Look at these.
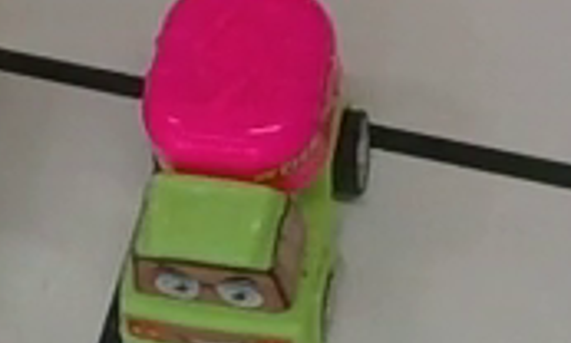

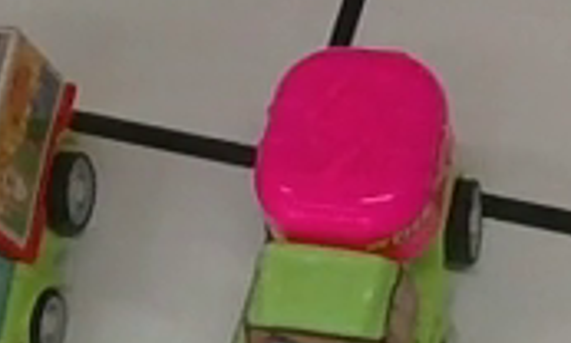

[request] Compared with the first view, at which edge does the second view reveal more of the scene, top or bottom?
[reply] top
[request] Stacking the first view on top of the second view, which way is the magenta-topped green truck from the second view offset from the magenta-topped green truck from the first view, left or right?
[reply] right
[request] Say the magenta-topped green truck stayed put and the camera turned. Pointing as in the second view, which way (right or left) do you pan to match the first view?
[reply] right
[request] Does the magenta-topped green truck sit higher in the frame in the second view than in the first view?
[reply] no
